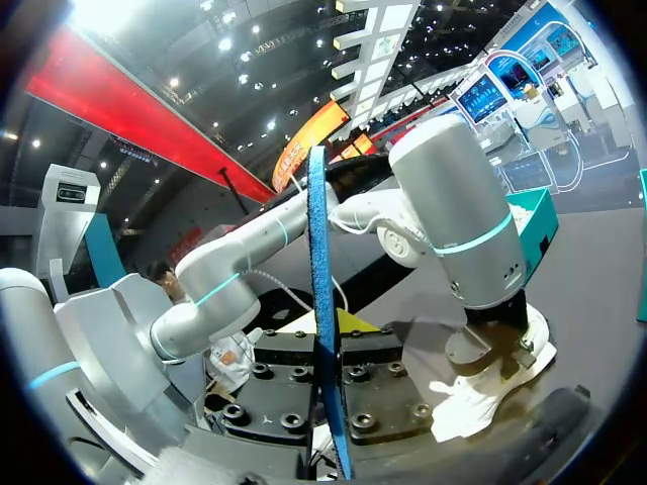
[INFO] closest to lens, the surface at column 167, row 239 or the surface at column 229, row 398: surface at column 229, row 398
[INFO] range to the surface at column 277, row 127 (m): 6.36
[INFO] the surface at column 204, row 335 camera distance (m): 0.34
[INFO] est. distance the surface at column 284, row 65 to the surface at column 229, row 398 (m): 6.83
